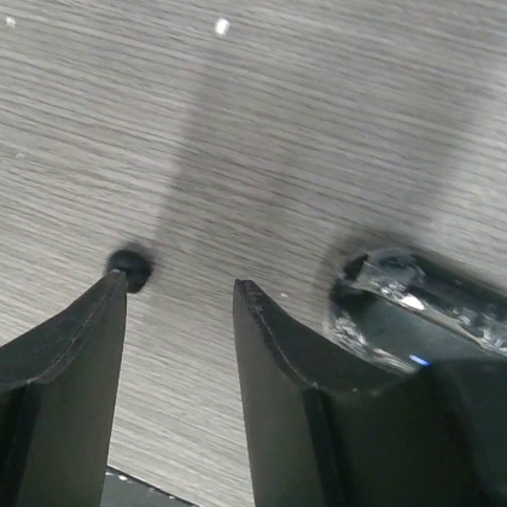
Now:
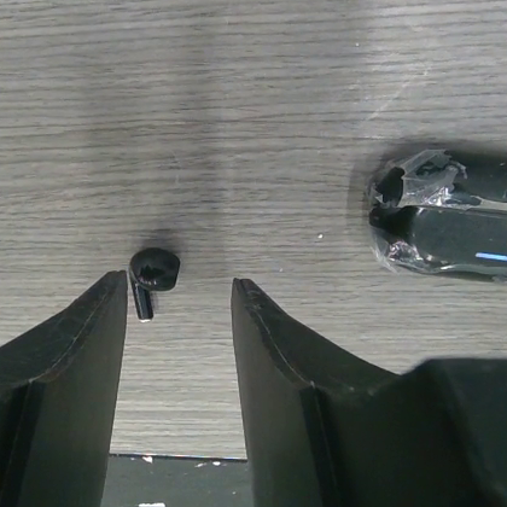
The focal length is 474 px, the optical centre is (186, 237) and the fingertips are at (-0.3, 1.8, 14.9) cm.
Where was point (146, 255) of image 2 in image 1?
[124, 256]
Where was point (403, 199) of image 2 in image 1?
[359, 282]
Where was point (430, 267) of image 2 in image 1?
[366, 353]
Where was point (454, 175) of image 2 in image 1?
[411, 276]
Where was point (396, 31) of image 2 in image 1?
[403, 137]
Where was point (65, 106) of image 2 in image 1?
[102, 103]
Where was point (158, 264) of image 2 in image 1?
[132, 268]
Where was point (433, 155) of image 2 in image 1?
[401, 253]
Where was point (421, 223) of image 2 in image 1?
[370, 310]
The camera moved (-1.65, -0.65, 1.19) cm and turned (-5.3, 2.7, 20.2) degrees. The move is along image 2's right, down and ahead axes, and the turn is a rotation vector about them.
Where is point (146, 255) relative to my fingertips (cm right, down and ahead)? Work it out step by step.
Match in image 1: (124, 256)
Lens distortion: small
Corrected for the turn = (124, 256) rotated by (5.3, -2.7, -20.2) degrees = (104, 237)
Parallax in x = 104 - 146 = -42 px
Pixels from centre = 104 - 186 = -82 px
Depth = (focal length * move right - pixels from centre * move ahead) / parallax = (474 * (-1.65) - (-82) * 1.19) / (-42) = (-782.1 - (-97.58)) / (-42) = -684.52 / (-42) = 16.3 cm
Right of the camera = (x - centre x) * depth / focal length = (146 - 186) * 16.3 / 474 = -1.4 cm
Down from the camera = (y - centre y) * depth / focal length = (255 - 237) * 16.3 / 474 = 0.6 cm
From the fingertips = (right, down, depth) - fingertips = (-1.4, 0.6, 16.3) - (-0.3, 1.8, 14.9) = (-1.1, -1.2, 1.4) cm
Would the fingertips close on that exact spot? no
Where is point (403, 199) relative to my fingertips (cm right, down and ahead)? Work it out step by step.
Match in image 1: (359, 282)
Lens distortion: small
Corrected for the turn = (359, 282) rotated by (5.3, -2.7, -20.2) degrees = (332, 181)
Parallax in x = 332 - 403 = -71 px
Pixels from centre = 332 - 186 = 146 px
Depth = (focal length * move right - pixels from centre * move ahead) / parallax = (474 * (-1.65) - 146 * 1.19) / (-71) = (-782.1 - 173.74) / (-71) = -955.84 / (-71) = 13.5 cm
Right of the camera = (x - centre x) * depth / focal length = (403 - 186) * 13.5 / 474 = 6.2 cm
Down from the camera = (y - centre y) * depth / focal length = (199 - 237) * 13.5 / 474 = -1.1 cm
From the fingertips = (right, down, depth) - fingertips = (6.2, -1.1, 13.5) - (-0.3, 1.8, 14.9) = (6.5, -2.9, -1.4) cm
Would the fingertips close on that exact spot? no
